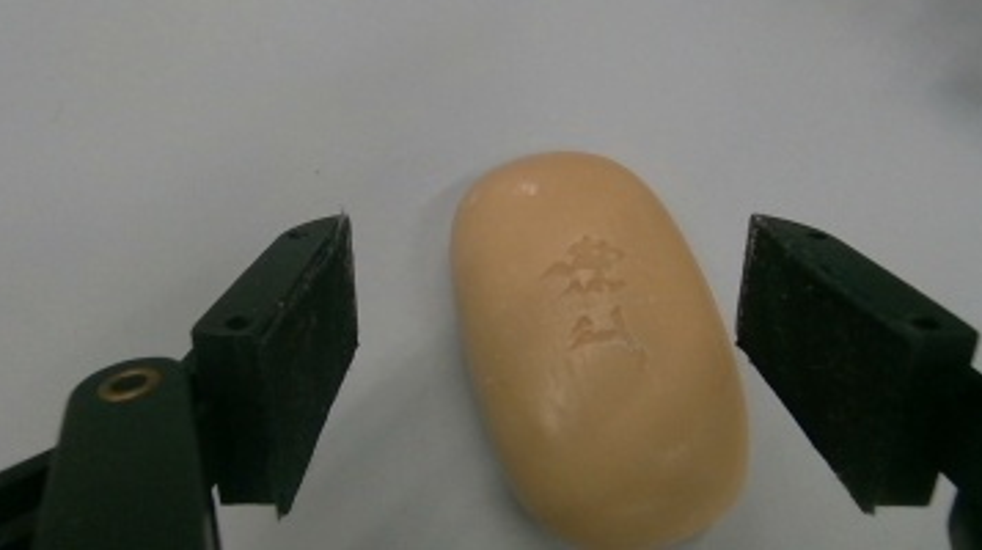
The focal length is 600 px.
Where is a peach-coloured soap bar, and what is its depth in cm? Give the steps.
Location: (595, 336)
Endpoints: (477, 389), (717, 309)
Span in the image = sqrt((717 - 477)**2 + (389 - 309)**2) = 253 px
Real span ~ 5.5 cm
Depth = focal length * real span / span in the image = 600 * 5.5 / 253 = 13.0 cm
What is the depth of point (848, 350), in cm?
7.4
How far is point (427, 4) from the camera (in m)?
0.202
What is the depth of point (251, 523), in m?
0.124
